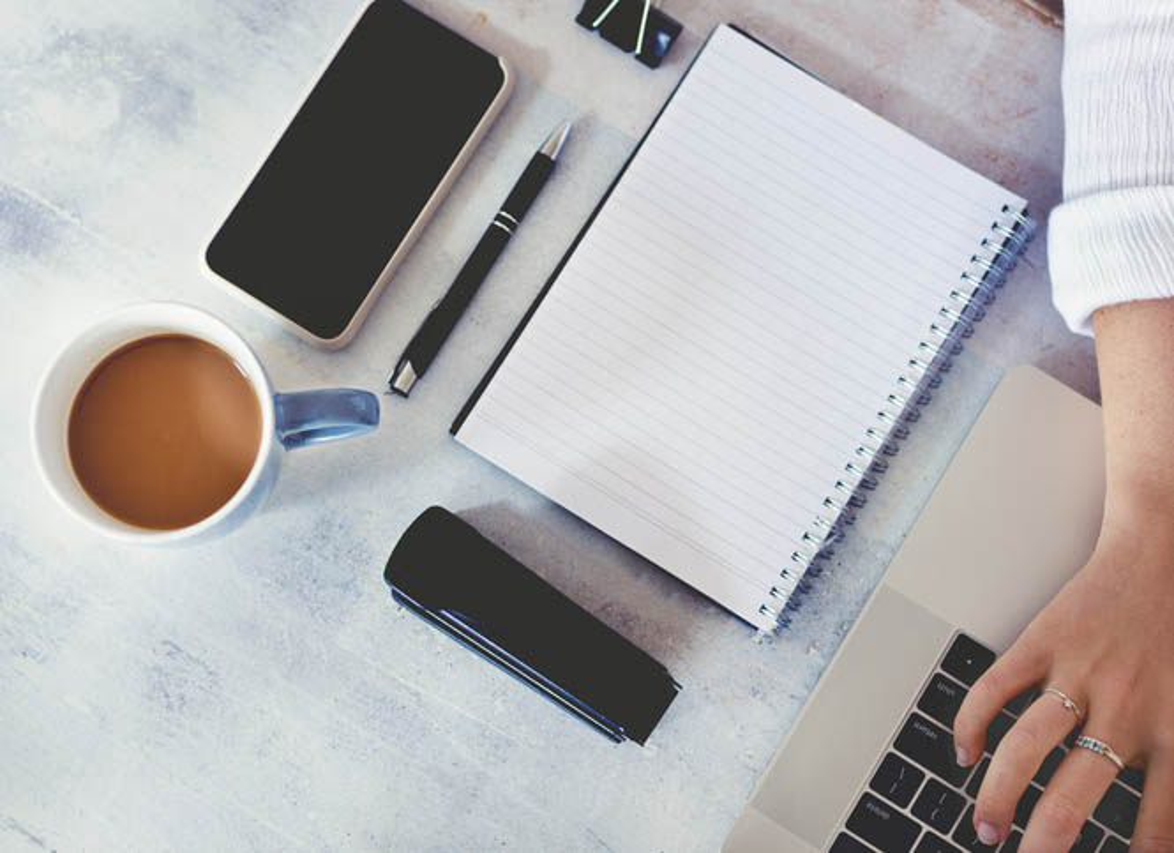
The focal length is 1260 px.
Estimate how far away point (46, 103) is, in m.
0.521
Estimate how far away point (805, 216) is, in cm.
52.3
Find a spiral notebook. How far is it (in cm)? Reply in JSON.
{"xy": [744, 329], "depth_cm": 51.6}
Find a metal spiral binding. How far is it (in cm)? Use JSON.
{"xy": [901, 407], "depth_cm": 51.3}
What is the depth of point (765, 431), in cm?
51.2
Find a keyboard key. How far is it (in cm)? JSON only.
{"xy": [931, 749], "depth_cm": 49.7}
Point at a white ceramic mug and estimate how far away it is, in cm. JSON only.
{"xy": [276, 415], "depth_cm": 45.1}
